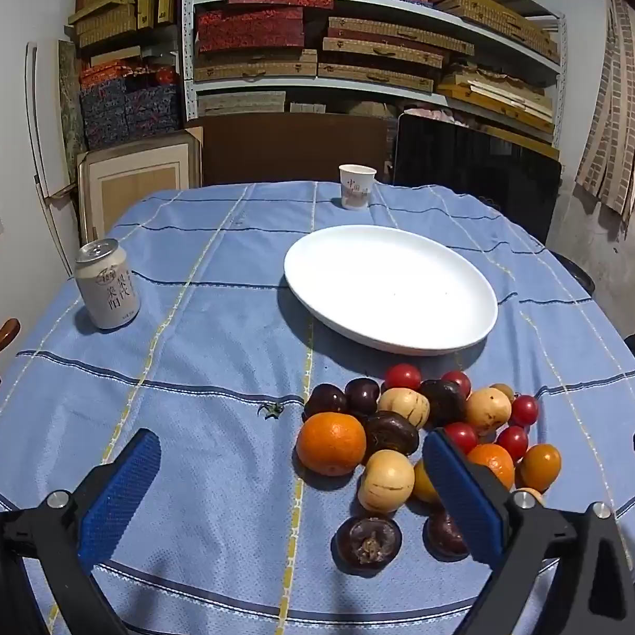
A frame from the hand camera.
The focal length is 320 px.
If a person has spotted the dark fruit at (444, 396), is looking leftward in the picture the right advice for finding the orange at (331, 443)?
Yes.
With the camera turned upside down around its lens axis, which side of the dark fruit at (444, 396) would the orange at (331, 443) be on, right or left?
Right.
